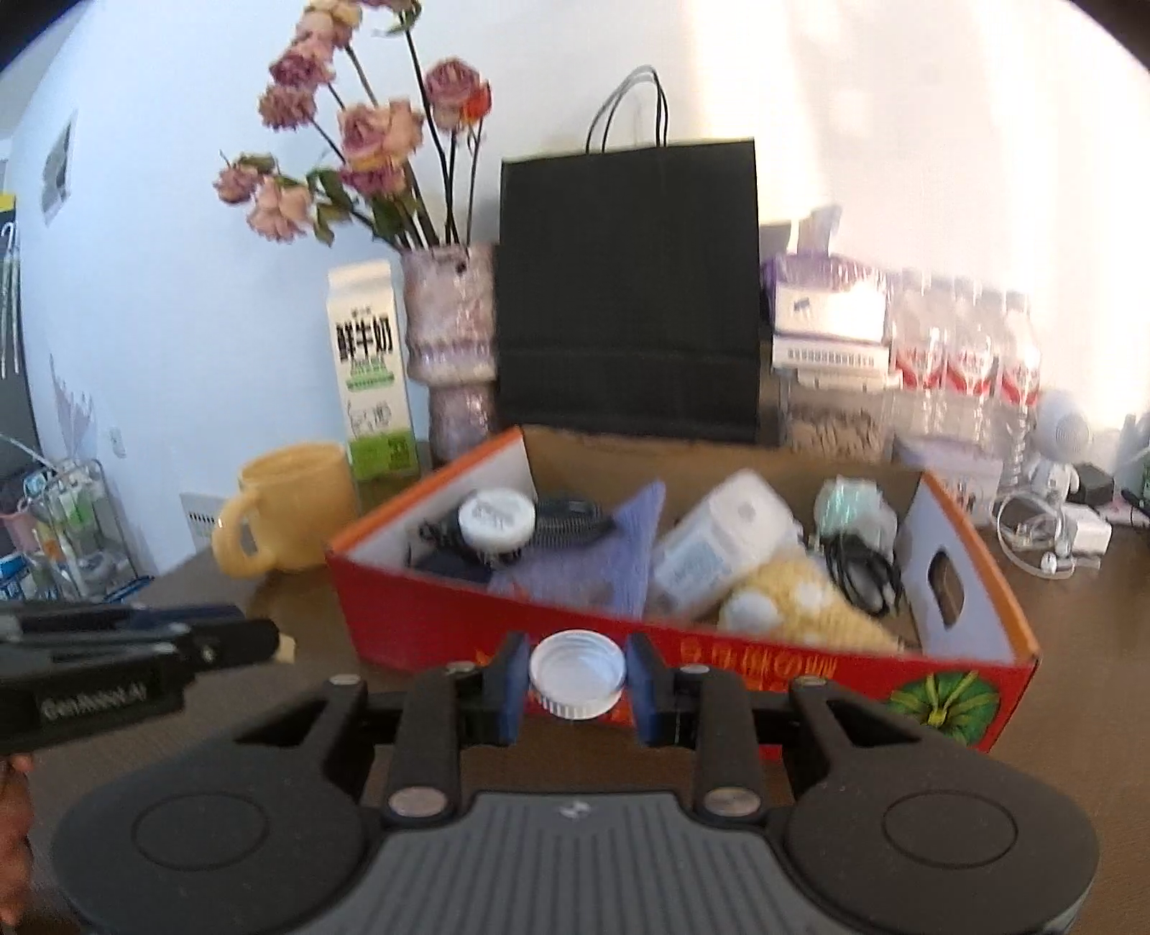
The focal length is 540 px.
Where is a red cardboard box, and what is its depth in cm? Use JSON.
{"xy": [972, 670], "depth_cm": 15.1}
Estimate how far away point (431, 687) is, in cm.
8.7
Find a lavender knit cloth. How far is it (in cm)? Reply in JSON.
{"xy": [604, 576], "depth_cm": 28.5}
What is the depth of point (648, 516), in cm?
28.9
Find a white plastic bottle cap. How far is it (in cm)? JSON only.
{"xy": [576, 667], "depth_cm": 12.2}
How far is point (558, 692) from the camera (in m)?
0.119
